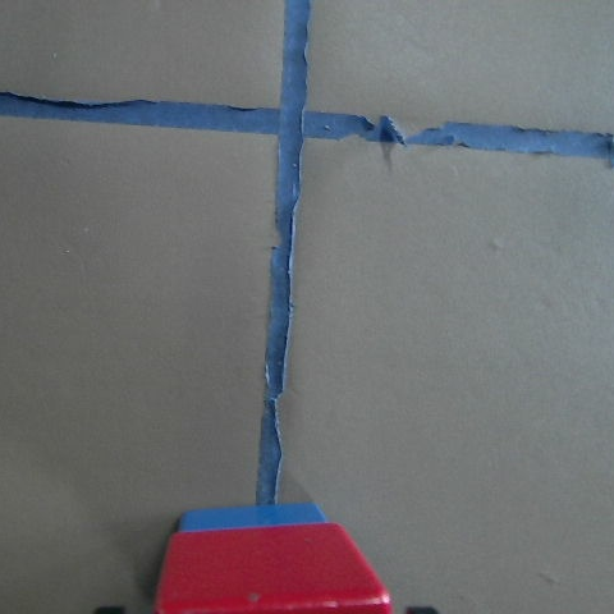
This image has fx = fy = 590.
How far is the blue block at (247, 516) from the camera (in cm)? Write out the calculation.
Actual size ≈ 5.0 cm
Edge pixels: (180, 521), (322, 512)
Size in the image = √((322 - 180)² + (521 - 512)²) = 142 px
Distance from the camera = focal length × actual size / size in the image = 590 × 5.0 / 142 = 20.8 cm
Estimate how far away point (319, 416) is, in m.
0.222
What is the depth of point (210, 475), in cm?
21.9
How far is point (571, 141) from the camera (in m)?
0.230
